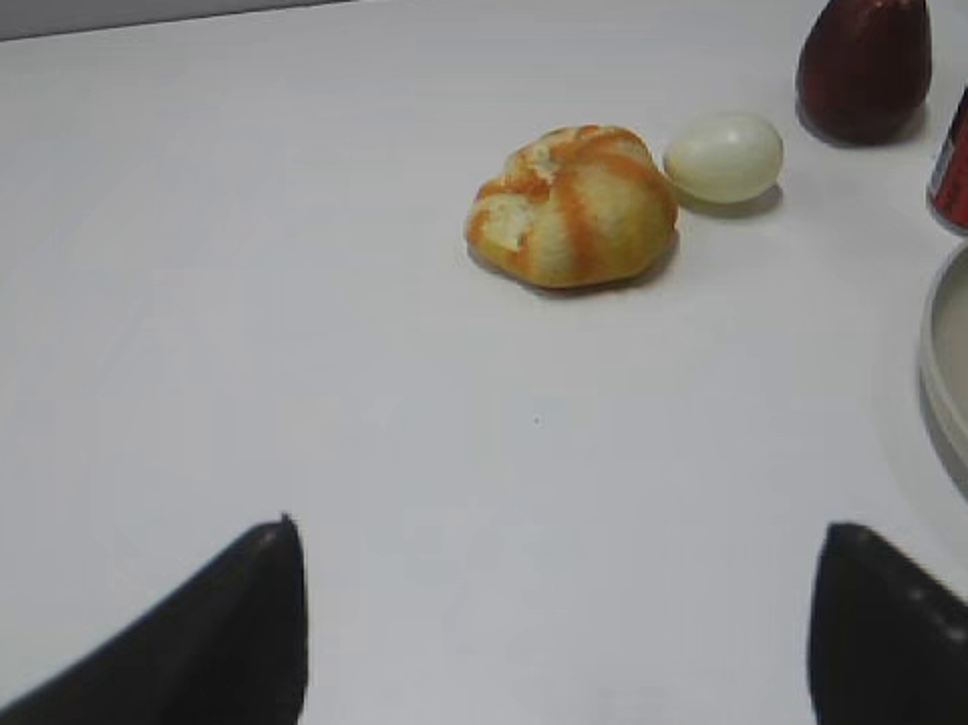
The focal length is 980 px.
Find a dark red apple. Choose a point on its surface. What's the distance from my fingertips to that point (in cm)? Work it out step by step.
Where the fingertips would meet: at (557, 603), depth: about 12.0 cm
Dark red apple: at (866, 53), depth: about 51.9 cm
Ahead = object depth - fingertip depth = 51.9 - 12.0 = 39.9 cm
Right of the fingertips: about 16.9 cm
Down from the fingertips: about -18.0 cm
Straight-line distance = sqrt(ahead^2 + right^2 + down^2) = sqrt(39.9^2 + 16.9^2 + (-18.0)^2) = 46.9 cm
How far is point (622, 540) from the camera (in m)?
0.385
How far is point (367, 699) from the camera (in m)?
0.342
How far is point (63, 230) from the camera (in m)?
0.512
